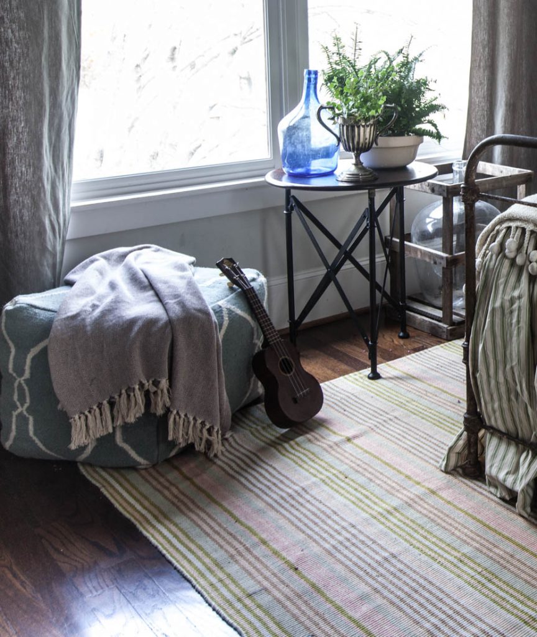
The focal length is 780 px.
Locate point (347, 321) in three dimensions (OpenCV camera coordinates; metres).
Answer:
(0.32, 0.01, 3.20)

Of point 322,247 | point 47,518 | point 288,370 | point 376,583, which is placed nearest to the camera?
point 376,583

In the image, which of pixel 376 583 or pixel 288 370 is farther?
pixel 288 370

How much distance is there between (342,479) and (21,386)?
895mm

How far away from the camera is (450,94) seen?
3.36m

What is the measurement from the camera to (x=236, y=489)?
2.05m

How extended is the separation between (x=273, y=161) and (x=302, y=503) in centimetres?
142

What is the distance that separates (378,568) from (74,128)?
61.0 inches

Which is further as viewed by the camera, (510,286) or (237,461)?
(237,461)

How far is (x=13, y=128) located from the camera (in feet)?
7.26

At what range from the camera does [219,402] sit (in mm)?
2184

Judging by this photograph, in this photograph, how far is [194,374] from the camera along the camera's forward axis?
211cm

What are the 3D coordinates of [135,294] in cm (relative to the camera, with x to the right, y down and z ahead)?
(-37, -7, 219)

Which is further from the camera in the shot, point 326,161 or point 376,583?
point 326,161

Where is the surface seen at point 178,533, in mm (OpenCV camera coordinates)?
(-215, 514, 1873)

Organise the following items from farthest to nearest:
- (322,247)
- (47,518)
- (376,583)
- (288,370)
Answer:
1. (322,247)
2. (288,370)
3. (47,518)
4. (376,583)

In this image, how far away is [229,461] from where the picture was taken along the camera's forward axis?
7.15 feet

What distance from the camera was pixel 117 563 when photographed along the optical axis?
178 centimetres

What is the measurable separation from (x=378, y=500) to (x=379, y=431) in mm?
360

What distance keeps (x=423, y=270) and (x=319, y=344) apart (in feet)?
1.76

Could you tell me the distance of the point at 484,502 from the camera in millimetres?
1926

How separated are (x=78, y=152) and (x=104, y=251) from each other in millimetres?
332

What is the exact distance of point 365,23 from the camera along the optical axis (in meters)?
3.01
